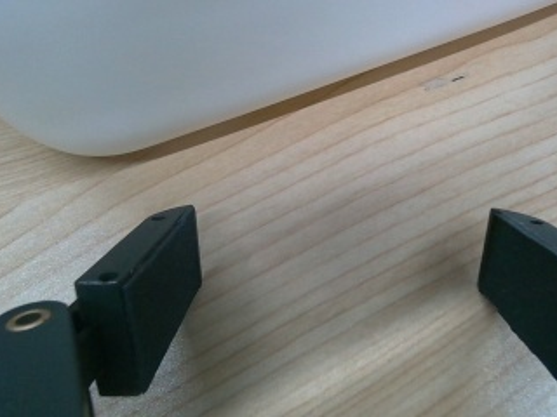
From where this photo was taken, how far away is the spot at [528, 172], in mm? 116 mm
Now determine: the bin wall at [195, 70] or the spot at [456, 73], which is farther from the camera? the spot at [456, 73]
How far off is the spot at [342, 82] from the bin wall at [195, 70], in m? 0.058 m
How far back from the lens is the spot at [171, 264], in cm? 7.8 cm
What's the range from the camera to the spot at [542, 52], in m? 0.141 m
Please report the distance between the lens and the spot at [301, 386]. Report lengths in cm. 9.1 cm
